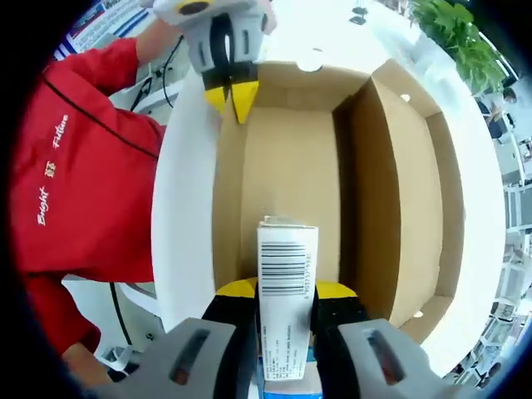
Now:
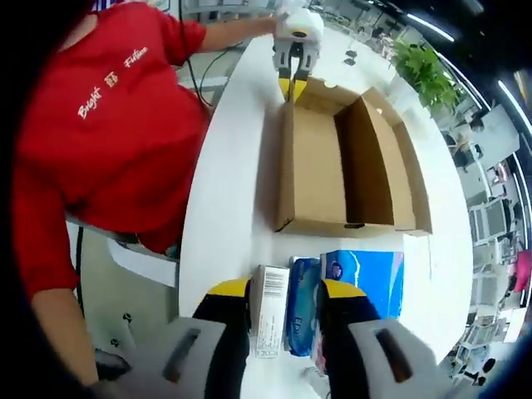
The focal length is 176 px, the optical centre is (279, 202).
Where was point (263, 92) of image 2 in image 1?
hidden
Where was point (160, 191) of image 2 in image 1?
[135, 254]
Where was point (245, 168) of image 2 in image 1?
[198, 233]
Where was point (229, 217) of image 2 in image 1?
[190, 292]
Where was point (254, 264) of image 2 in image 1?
hidden
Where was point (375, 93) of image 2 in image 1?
[395, 68]
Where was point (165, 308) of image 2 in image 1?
hidden
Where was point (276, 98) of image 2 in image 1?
hidden
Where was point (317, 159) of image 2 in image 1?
[297, 204]
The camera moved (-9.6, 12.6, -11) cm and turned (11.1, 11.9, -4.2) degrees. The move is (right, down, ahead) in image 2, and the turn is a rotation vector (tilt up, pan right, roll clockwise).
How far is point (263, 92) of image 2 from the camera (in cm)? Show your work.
Match in image 1: hidden, so can't triangulate
Estimated depth ≈ 36.0 cm
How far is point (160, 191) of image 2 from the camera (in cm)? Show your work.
Match in image 1: (135, 254)
Lens distortion: too large to triangulate
Estimated depth ≈ 25.5 cm
